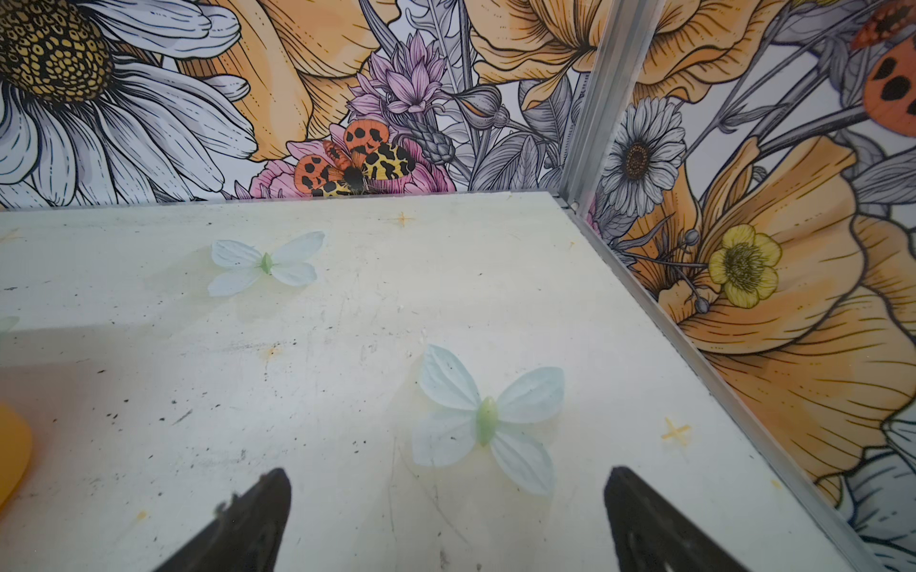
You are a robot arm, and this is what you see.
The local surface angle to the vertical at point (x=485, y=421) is 89 deg.
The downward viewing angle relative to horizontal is 42 deg.
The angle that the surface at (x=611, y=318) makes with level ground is 0 deg.
